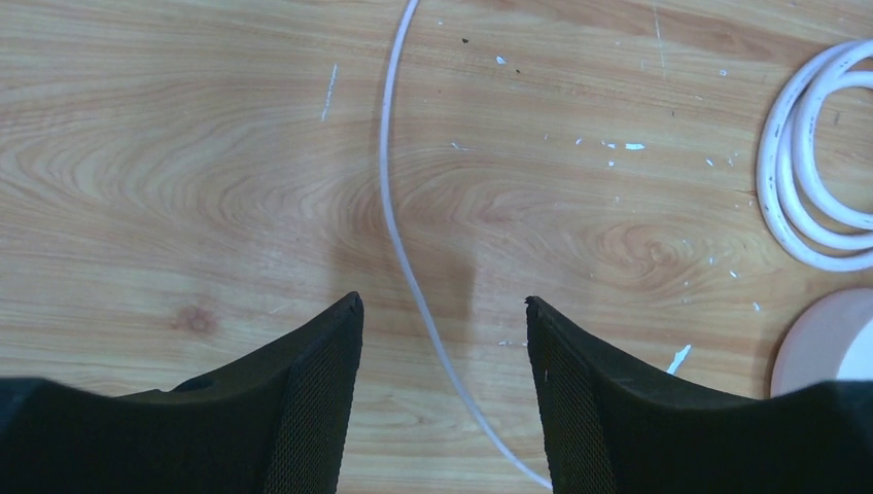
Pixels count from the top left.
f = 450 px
Q: Before grasping the pink charger, should you move the gripper right?
A: Yep
Q: Advance the TCP 2.7 cm along its approach direction: would it remain short of the pink charger?
A: Nope
